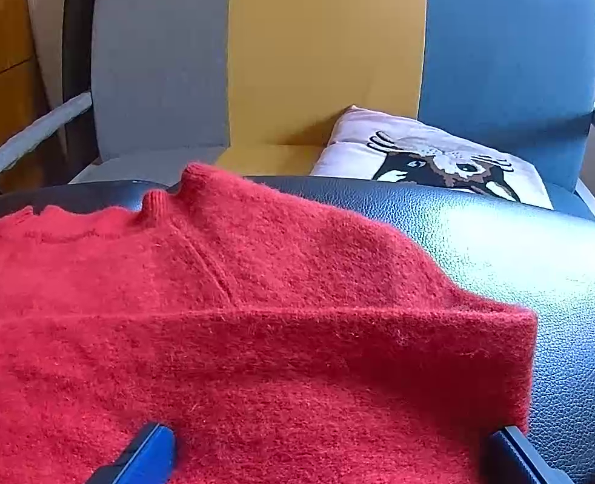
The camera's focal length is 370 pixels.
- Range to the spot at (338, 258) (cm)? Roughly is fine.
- Looks like 17 cm.
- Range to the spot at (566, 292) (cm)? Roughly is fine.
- Looks like 17 cm.
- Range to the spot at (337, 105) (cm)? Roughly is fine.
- Looks like 69 cm.
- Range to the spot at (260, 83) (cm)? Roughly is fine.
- Looks like 69 cm.
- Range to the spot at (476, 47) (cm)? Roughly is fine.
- Looks like 57 cm.
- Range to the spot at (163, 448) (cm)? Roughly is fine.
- Looks like 10 cm.
